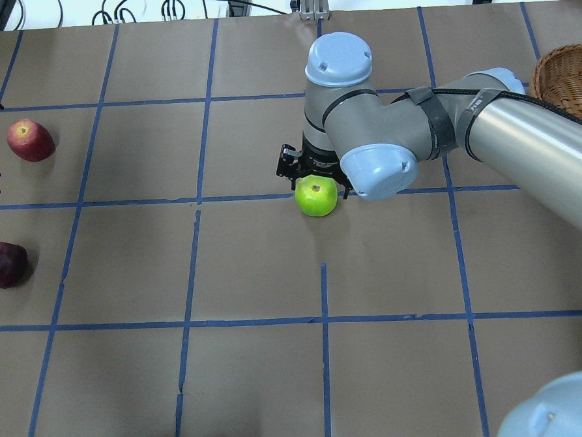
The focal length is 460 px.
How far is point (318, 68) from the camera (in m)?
0.520
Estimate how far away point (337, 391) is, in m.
0.736
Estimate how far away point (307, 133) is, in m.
0.634
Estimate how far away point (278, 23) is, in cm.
107.9
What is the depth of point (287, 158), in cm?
71.9
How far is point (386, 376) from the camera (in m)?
0.744
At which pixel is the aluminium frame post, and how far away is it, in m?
(313, 2), 1.026 m
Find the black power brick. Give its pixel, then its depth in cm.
(236, 9), 116.8 cm
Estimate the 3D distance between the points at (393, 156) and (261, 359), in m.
0.455
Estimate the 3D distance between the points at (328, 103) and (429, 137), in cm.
12.2
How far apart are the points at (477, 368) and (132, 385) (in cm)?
57.0
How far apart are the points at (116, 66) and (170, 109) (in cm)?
19.1
